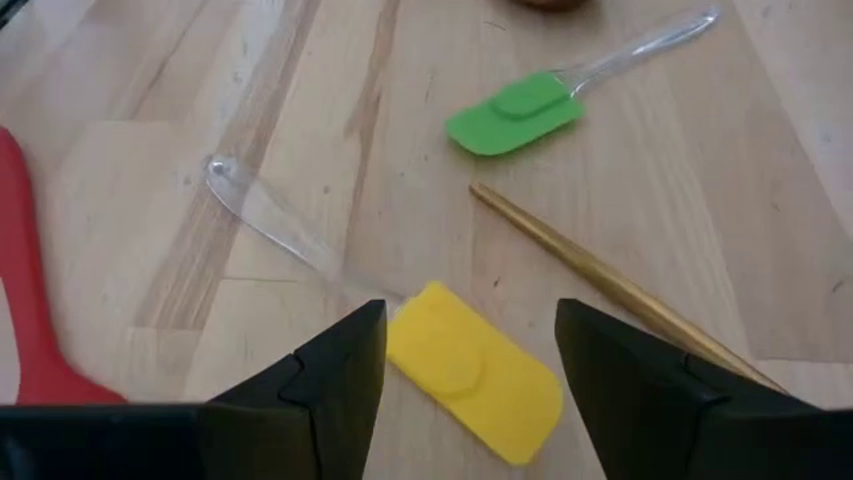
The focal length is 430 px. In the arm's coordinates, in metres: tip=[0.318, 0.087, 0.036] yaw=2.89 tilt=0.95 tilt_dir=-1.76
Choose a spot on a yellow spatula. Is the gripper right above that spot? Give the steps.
Yellow spatula: pixel (475, 371)
Where the gripper would land: (469, 360)
Error right in the image ≈ 0.002 m
Error up in the image ≈ -0.004 m
Image right, in the arm's axes = (cos(yaw), sin(yaw)) = (cos(2.89), sin(2.89)) = (-0.969, 0.249)
Image up, in the arm's axes = (-sin(yaw), cos(yaw)) = (-0.249, -0.969)
Move = error right × image right + error up × image up = 0.002 × (-0.969, 0.249) + (-0.004) × (-0.249, -0.969) = (-0.001, 0.004) m
Target = tip + move = (0.318, 0.087) + (-0.001, 0.004) = (0.317, 0.091) m
Length of the move = √((-0.001)² + 0.004²) = 0.004 m
Lined up (within 0.02 m)? 0.004 < 0.02, so yes
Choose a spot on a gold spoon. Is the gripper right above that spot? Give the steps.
Gold spoon: pixel (601, 288)
Where the gripper would land: (469, 360)
Error right in the image ≈ 0.048 m
Error up in the image ≈ 0.027 m
Image right, in the arm's axes = (cos(yaw), sin(yaw)) = (cos(2.89), sin(2.89)) = (-0.969, 0.249)
Image up, in the arm's axes = (-sin(yaw), cos(yaw)) = (-0.249, -0.969)
Move = error right × image right + error up × image up = 0.048 × (-0.969, 0.249) + 0.027 × (-0.249, -0.969) = (-0.053, -0.014) m
Target = tip + move = (0.318, 0.087) + (-0.053, -0.014) = (0.265, 0.073) m
Length of the move = √((-0.053)² + (-0.014)²) = 0.055 m
Lined up (within 0.02 m)? 0.055 ≥ 0.02, so no
